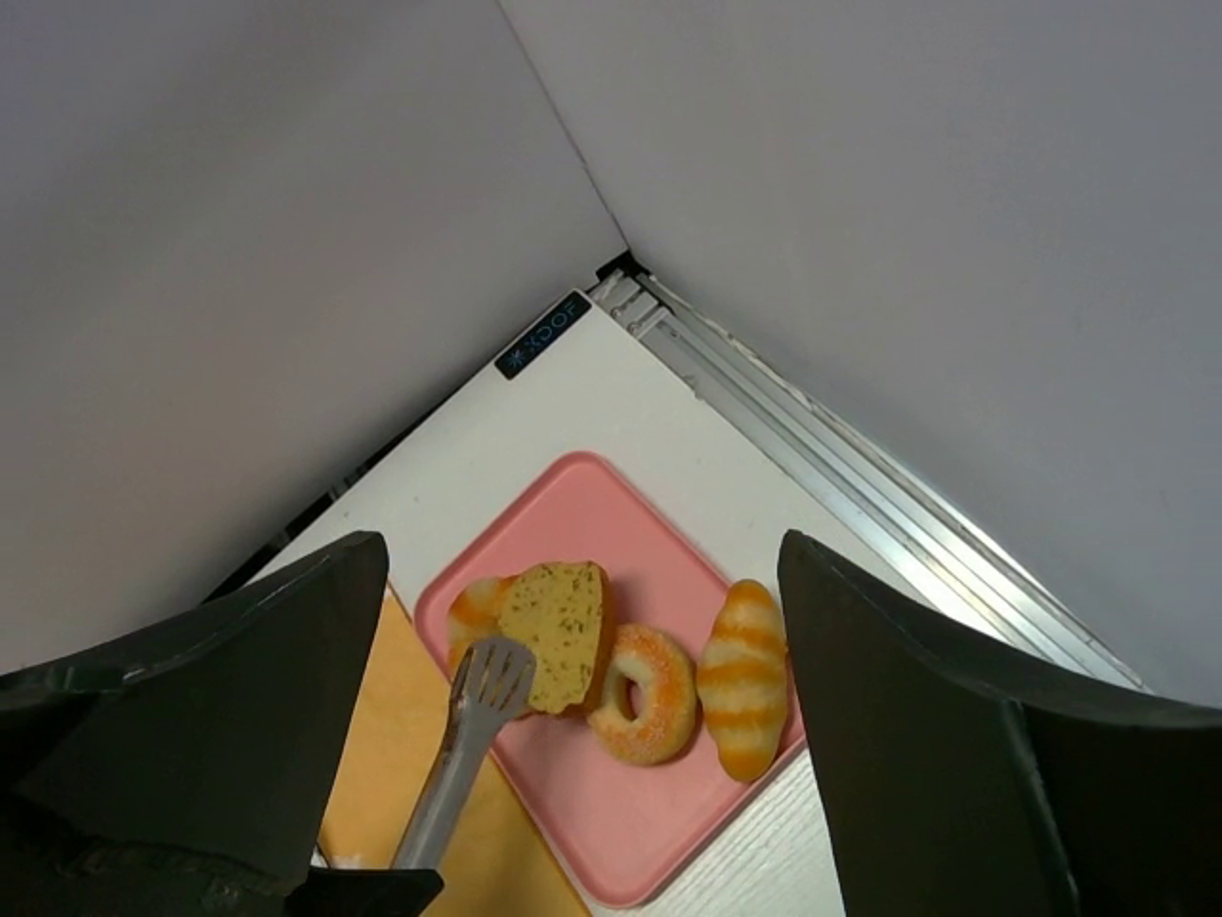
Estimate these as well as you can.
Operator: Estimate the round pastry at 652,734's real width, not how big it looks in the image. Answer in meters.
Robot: 0.068 m
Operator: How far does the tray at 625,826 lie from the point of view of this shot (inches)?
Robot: 20.6 in
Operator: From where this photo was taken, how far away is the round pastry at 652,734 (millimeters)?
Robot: 508 mm
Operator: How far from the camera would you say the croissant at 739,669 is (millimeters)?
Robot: 497 mm
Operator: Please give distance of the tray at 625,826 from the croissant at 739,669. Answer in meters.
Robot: 0.142 m
